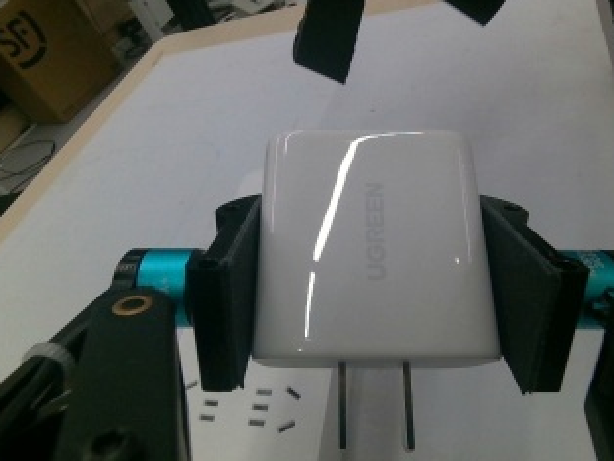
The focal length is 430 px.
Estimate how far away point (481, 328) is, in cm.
8.6
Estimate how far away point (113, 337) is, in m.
0.06
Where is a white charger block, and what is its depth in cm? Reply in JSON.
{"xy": [372, 292], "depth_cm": 8.8}
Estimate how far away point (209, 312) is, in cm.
7.5
